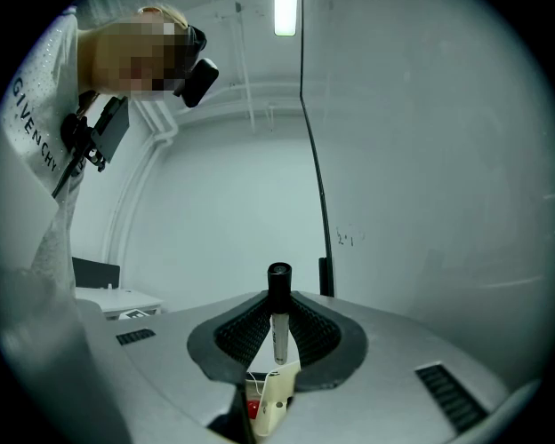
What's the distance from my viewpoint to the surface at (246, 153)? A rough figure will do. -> about 1.72 m
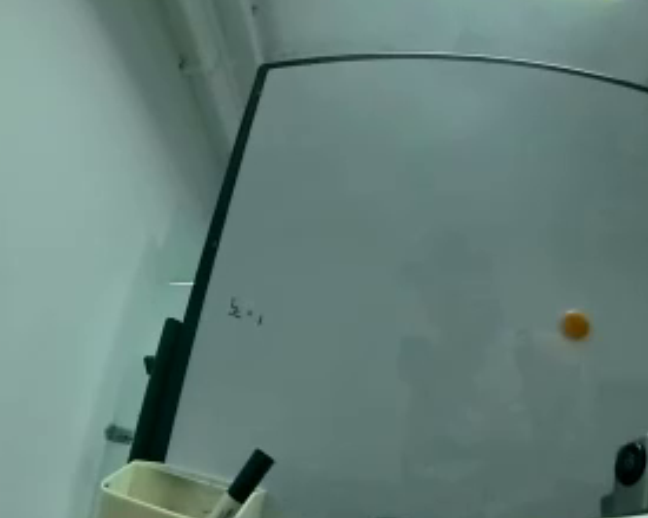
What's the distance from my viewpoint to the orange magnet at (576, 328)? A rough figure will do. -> about 0.38 m
